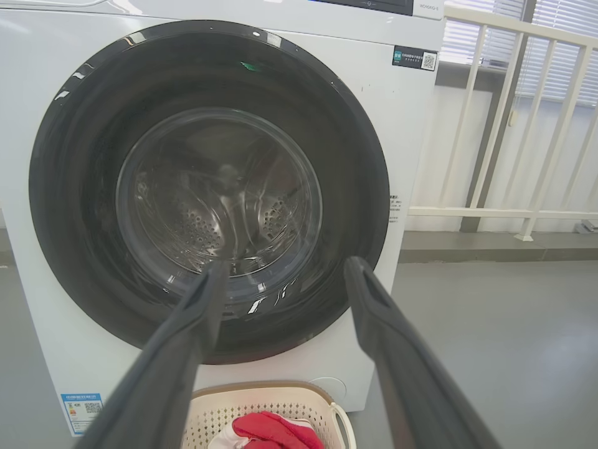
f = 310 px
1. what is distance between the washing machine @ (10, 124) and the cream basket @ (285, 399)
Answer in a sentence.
From the washing machine @ (10, 124) to the cream basket @ (285, 399) it is 615 mm.
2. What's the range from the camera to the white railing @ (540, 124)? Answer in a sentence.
In camera coordinates, the white railing @ (540, 124) has a depth of 1667 mm.
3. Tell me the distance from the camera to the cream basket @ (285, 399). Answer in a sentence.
The camera depth at the cream basket @ (285, 399) is 571 mm.
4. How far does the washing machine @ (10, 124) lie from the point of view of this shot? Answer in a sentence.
In this image, the depth of the washing machine @ (10, 124) is roughly 364 mm.
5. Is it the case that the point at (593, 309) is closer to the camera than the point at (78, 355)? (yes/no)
no
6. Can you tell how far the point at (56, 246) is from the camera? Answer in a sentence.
Measured from the camera, the point at (56, 246) is 389 mm away.
